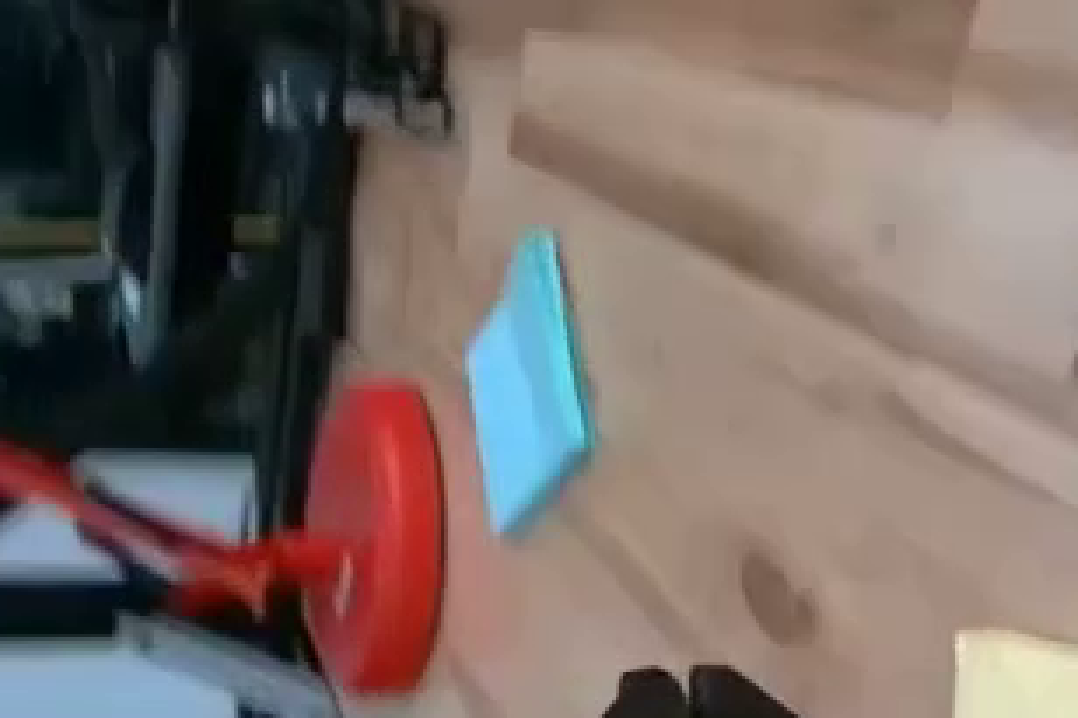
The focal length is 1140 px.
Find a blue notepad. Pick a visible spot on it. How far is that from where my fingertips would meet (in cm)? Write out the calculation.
Where the fingertips would meet: at (692, 711), depth ≈ 10.9 cm
Blue notepad: at (526, 380), depth ≈ 38.7 cm
Forward = object depth - fingertip depth = 38.7 - 10.9 = 27.8 cm
Right of the fingertips ≈ -2.9 cm
Down from the fingertips ≈ -6.5 cm
Total distance = √(forward² + right² + down²) = √(27.8² + (-2.9)² + (-6.5)²) = 28.7 cm
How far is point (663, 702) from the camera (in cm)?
9.5
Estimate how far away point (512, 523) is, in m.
0.401
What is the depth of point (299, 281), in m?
0.624
